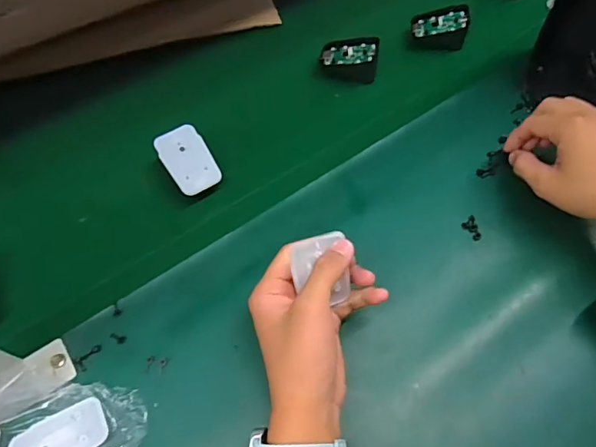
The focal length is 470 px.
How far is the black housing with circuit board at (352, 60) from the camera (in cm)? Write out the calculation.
Edge pixels: (319, 59), (378, 59)
Actual size: about 7.0 cm
Size in the image = 378 - 319 = 59 px
Depth = focal length * actual size / size in the image = 470 * 7.0 / 59 = 55.8 cm
